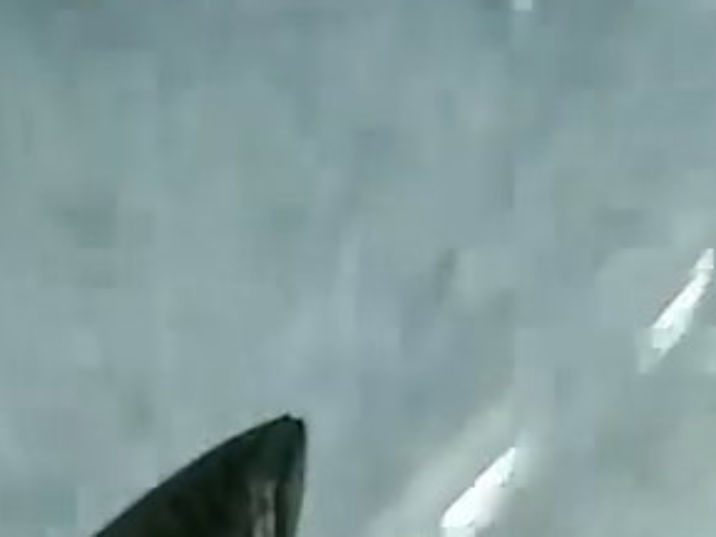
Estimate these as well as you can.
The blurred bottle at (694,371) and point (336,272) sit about 6.1 centimeters from each other.
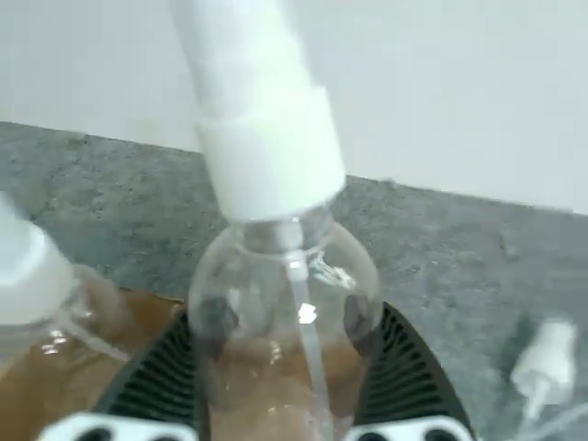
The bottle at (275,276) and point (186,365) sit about 2.8 centimeters from each other.
